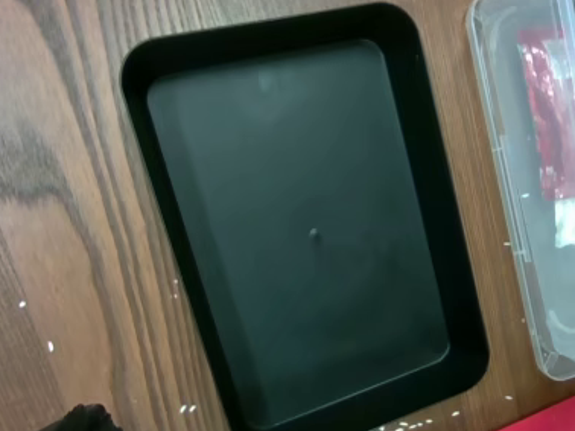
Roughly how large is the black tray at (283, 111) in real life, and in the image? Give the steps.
Actual size: about 28.3 cm
Edge pixels: (258, 23), (380, 424)
Size in the image = sqrt((380 - 258)^2 + (424 - 23)^2) = 419 px
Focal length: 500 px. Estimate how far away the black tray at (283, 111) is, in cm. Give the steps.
Depth = focal length * actual size / size in the image = 500 * 28.3 / 419 = 33.8 cm
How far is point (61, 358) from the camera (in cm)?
31.0
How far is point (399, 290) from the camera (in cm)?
37.4
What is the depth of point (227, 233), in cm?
33.3
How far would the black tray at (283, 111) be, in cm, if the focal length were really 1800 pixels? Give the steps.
Depth = focal length * actual size / size in the image = 1800 * 28.3 / 419 = 121.6 cm
